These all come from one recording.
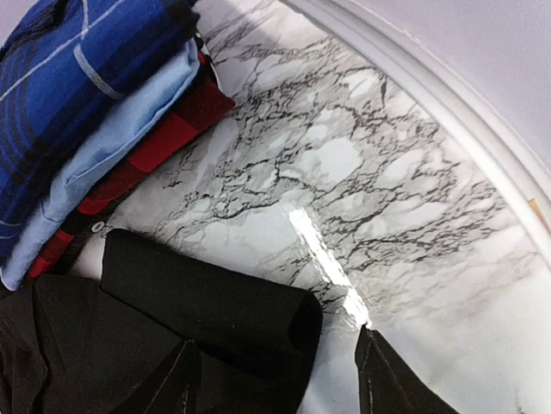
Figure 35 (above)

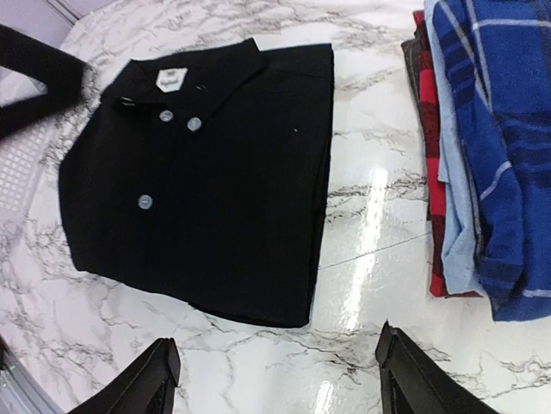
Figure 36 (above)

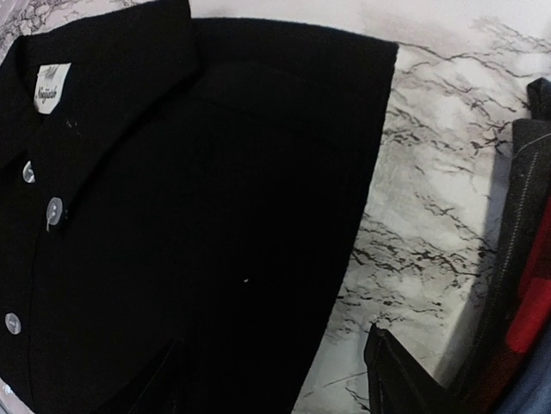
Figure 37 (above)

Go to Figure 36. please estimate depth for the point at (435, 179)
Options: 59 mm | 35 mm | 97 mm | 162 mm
162 mm
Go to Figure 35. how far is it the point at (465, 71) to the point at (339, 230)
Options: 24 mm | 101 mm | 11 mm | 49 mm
101 mm
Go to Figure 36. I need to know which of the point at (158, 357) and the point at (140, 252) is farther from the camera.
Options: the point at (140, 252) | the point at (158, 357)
the point at (140, 252)
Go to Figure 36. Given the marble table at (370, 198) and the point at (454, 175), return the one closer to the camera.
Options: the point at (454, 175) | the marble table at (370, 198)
the point at (454, 175)
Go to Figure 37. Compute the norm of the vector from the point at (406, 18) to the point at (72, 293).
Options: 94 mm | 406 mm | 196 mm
196 mm
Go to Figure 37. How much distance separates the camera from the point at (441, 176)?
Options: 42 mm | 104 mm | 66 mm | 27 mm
104 mm
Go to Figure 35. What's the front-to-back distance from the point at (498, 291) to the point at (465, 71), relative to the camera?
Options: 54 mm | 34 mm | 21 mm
21 mm
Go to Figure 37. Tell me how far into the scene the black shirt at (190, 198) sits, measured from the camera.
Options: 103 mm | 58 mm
103 mm
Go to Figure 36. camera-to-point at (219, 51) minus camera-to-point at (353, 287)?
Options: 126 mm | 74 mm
74 mm
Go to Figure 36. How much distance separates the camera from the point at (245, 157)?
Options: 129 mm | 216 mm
216 mm
